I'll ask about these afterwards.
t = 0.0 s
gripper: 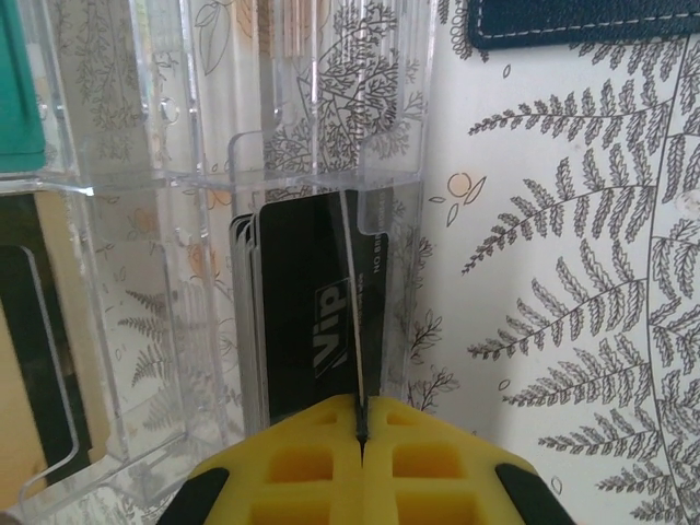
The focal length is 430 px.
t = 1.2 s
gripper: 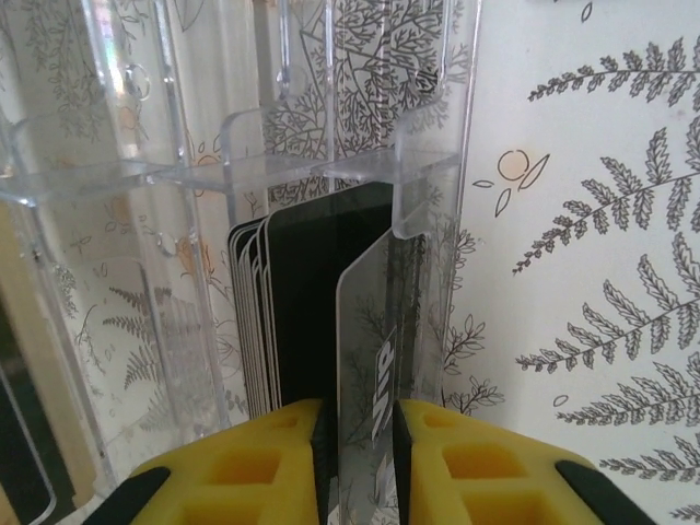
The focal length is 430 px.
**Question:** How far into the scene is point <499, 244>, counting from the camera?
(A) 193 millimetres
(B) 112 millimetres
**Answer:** B

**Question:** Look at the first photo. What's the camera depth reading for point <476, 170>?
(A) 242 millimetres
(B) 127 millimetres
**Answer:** B

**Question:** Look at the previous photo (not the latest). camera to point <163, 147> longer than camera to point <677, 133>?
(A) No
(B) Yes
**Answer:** B

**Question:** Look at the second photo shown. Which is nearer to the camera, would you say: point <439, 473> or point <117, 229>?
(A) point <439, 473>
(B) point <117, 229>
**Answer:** A

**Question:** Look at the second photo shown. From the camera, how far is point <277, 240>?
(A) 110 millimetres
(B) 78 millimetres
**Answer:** B

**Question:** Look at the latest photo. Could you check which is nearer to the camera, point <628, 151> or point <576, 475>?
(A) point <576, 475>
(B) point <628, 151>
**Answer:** A

